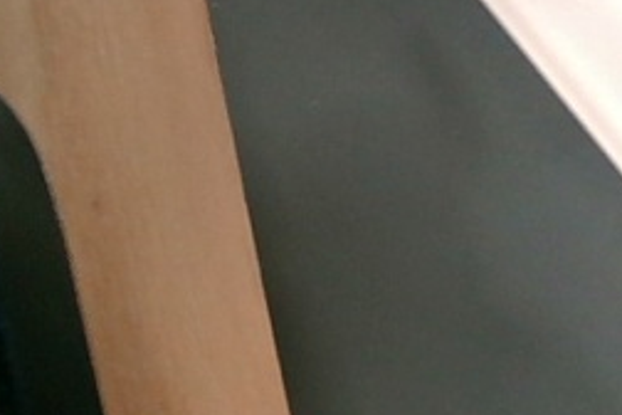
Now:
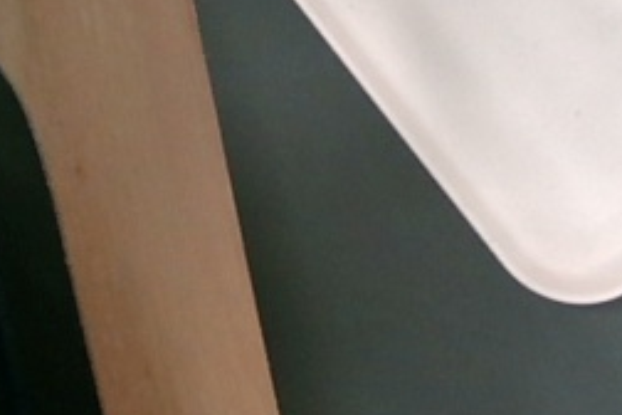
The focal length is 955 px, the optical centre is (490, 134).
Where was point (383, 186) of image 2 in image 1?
[565, 188]
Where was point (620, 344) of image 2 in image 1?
out of view
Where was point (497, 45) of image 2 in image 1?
out of view
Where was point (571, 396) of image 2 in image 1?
out of view
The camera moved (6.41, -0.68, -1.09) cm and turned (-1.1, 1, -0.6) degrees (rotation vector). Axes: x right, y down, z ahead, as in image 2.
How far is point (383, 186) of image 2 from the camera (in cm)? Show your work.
Same point in image 1: (565, 188)
Lens distortion: small
Without the rotation = (565, 188) rotated by (1.1, -1, 0.6) degrees = (548, 170)
Disparity in x = 548 − 383 = 165 px
Pixels from centre = 548 − 490 = 58 px
Depth = (focal length × move right − pixels from centre × move ahead) ÷ disparity = (955 × 6.41 − 58 × (-1.09)) ÷ 165 = (6121.55 − (-63.22)) ÷ 165 = 6184.77 ÷ 165 = 37.5 cm
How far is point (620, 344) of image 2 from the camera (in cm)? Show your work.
Same point in image 1: out of view, so can't triangulate
Depth ≈ 36.3 cm
